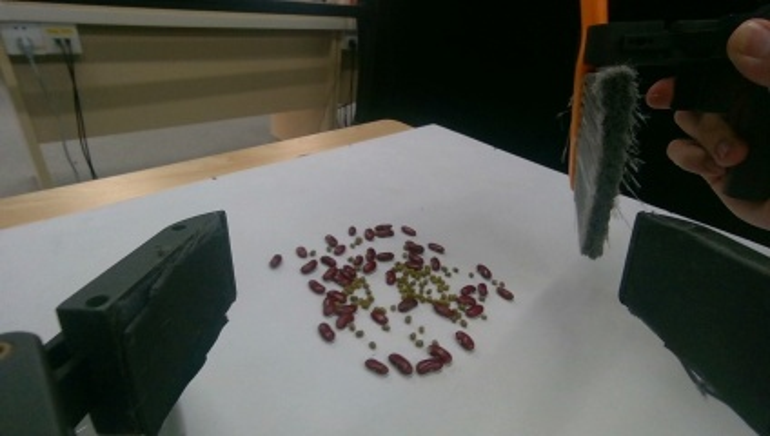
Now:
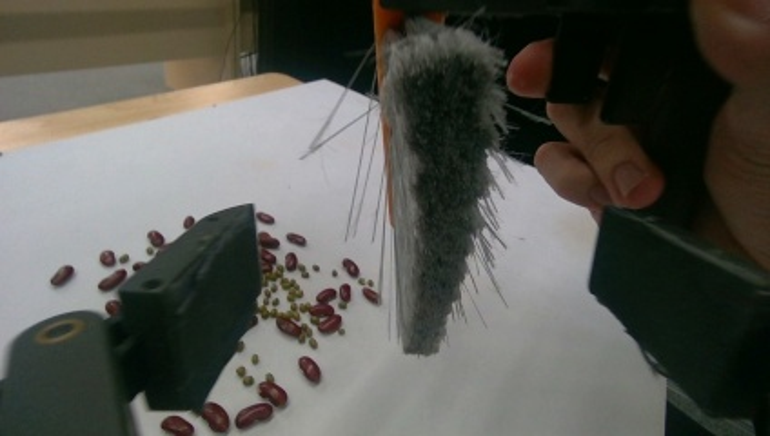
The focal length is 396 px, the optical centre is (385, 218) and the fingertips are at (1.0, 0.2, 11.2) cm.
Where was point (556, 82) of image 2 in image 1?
[676, 99]
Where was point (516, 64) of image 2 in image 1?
[652, 91]
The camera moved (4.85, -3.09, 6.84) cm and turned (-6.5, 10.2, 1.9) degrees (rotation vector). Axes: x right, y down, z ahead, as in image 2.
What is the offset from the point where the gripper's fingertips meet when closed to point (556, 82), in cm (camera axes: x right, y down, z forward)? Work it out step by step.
Match in image 1: (676, 99)
Lens distortion: too large to triangulate
Estimated depth ≈ 13.8 cm
Right of the camera = (x − centre x) × depth ÷ focal length = (556 − 385) × 13.8 ÷ 396 = 6.0 cm
Down from the camera = (y − centre y) × depth ÷ focal length = (82 − 218) × 13.8 ÷ 396 = -4.7 cm
Offset = (right, down, depth) − fingertips = (6.0, -4.7, 13.8) − (1.0, 0.2, 11.2) = (5.0, -4.9, 2.6) cm
Would the fingertips close on that exact spot? no
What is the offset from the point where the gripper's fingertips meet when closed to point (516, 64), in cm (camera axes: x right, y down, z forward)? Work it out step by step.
Match in image 1: (652, 91)
Lens distortion: small
Without the rotation = (652, 91) rotated by (6.5, -10.2, -1.9) degrees = (564, 47)
Shift in x = 564 − 516 = 48 px
Pixels from centre = 564 − 385 = 179 px
Depth = (focal length × move right − pixels from centre × move ahead) ÷ shift = (396 × 4.85 − 179 × 6.84) ÷ 48 = (1920.6 − 1224.36) ÷ 48 = 696.24 ÷ 48 = 14.5 cm
Right of the camera = (x − centre x) × depth ÷ focal length = (516 − 385) × 14.5 ÷ 396 = 4.8 cm
Down from the camera = (y − centre y) × depth ÷ focal length = (64 − 218) × 14.5 ÷ 396 = -5.6 cm
Offset = (right, down, depth) − fingertips = (4.8, -5.6, 14.5) − (1.0, 0.2, 11.2) = (3.8, -5.8, 3.3) cm
Would the fingertips close on that exact spot? no
